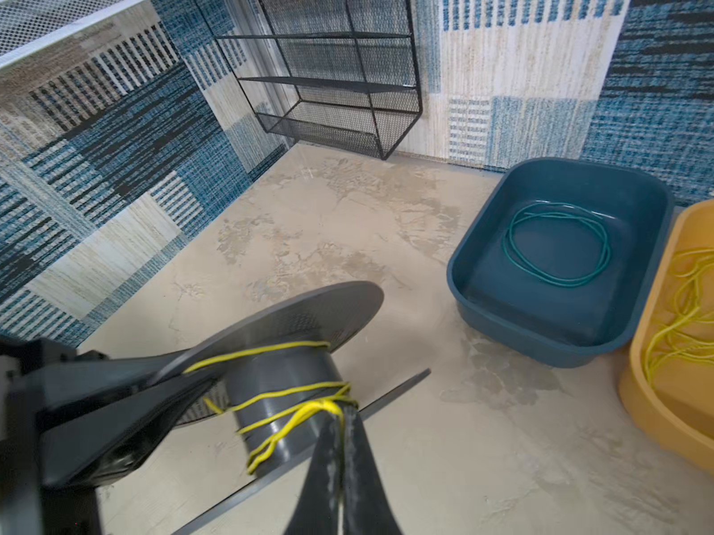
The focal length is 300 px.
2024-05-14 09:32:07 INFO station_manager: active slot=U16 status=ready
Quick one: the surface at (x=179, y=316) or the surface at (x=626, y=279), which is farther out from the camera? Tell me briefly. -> The more distant is the surface at (x=179, y=316).
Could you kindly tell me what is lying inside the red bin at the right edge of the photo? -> The bin at the right edge is actually yellow-orange rather than red, and it holds a tangled yellow cord.
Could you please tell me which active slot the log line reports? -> Slot U16
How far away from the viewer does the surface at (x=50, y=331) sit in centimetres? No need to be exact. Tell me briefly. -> Depth: 55cm.
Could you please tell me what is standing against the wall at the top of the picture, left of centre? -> A black wire mesh shelf rack
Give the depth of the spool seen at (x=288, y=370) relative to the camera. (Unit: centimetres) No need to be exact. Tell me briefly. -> 19cm from the camera.
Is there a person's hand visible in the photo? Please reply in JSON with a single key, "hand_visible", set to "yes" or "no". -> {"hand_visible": "no"}
